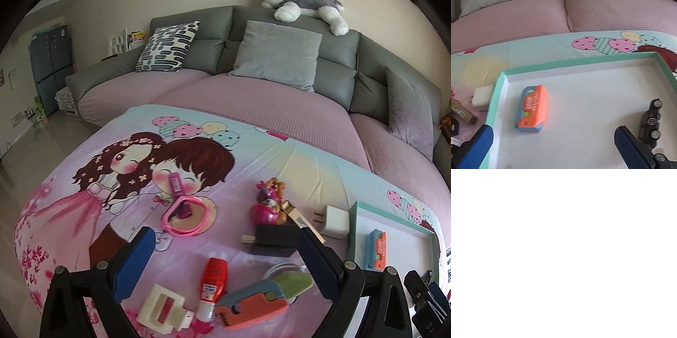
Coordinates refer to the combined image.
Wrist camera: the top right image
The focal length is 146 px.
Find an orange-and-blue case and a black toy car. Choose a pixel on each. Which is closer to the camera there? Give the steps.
Orange-and-blue case: at (533, 112), depth: about 19.0 cm
Black toy car: at (650, 122), depth: about 14.3 cm
Comparison: 14.3 < 19.0
Closer: black toy car
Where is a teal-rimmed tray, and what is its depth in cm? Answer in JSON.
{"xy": [496, 96], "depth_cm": 21.9}
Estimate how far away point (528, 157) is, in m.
0.171
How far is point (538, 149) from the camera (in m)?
0.177
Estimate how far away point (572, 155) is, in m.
0.165
